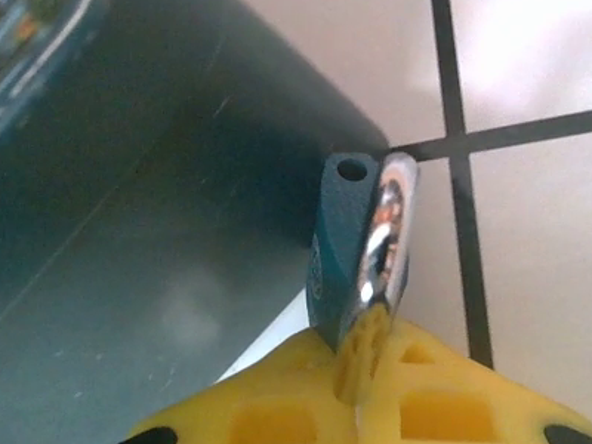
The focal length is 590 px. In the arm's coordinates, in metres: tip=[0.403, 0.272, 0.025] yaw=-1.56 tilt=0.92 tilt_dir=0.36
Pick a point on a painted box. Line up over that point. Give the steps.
Painted box: at (3, 40)
Going straight down, the gripper lands at: (386, 366)
Offset right in the picture ≈ -0.004 m
Offset up in the picture ≈ 0.026 m
Picture right, in the arm's axes = (cos(yaw), sin(yaw)) = (cos(-1.56), sin(-1.56)) = (0.011, -1.000)
Picture up, in the arm's axes = (-sin(yaw), cos(yaw)) = (1.000, 0.011)
Move = offset right * picture right + offset up * picture up = -0.004 * (0.011, -1.000) + 0.026 * (1.000, 0.011) = (0.026, 0.004) m
New position = tip + move = (0.403, 0.272) + (0.026, 0.004) = (0.429, 0.276) m
Distance to move = sqrt(0.026^2 + 0.004^2) = 0.026 m
Lined up before moving (within 0.02 m)? 0.026 >= 0.02, so no
